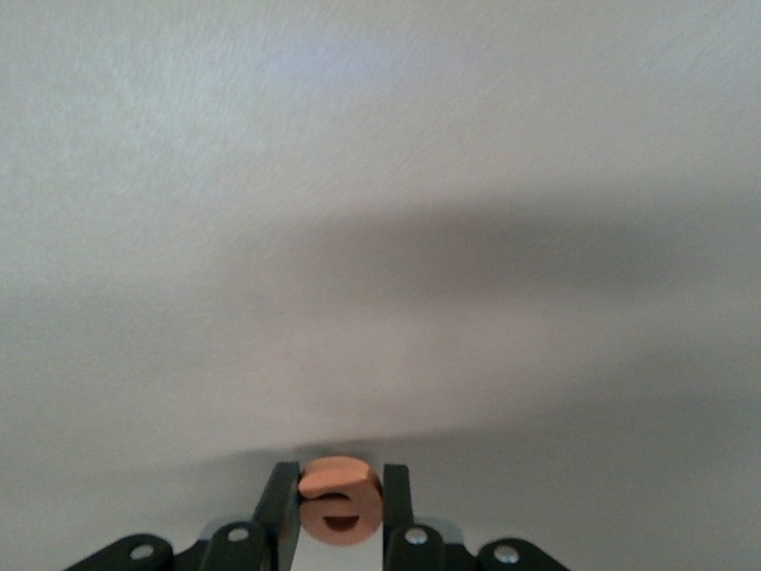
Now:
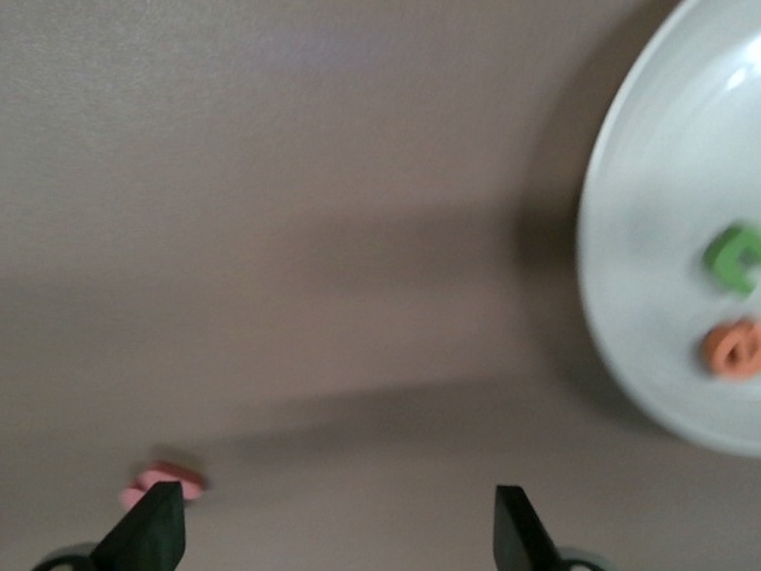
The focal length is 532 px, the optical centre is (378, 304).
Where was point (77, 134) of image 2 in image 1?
[393, 300]
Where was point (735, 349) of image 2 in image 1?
out of view
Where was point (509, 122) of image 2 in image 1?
out of view
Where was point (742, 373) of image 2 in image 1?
out of view
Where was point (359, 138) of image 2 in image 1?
[739, 303]
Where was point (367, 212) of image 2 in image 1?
[735, 388]
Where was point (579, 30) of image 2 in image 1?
out of view
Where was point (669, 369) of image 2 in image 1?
out of view
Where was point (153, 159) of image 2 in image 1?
[482, 328]
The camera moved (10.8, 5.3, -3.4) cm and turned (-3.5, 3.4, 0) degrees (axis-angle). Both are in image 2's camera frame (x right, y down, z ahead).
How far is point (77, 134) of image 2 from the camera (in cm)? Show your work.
Same point in image 1: (393, 300)
Lens distortion: small
Without the rotation = (393, 300) rotated by (3.5, -3.4, 0) degrees = (361, 267)
Shift in x = 361 − 77 = 284 px
Pixels from centre = 361 − 378 = -17 px
Depth = (focal length × move right − pixels from centre × move ahead) ÷ shift = (532 × 10.8 − (-17) × (-3.4)) ÷ 284 = (5745.6 − 57.8) ÷ 284 = 5687.8 ÷ 284 = 20.0 cm
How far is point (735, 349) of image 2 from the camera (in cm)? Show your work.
Same point in image 1: out of view, so can't triangulate
Estimated depth ≈ 22.1 cm
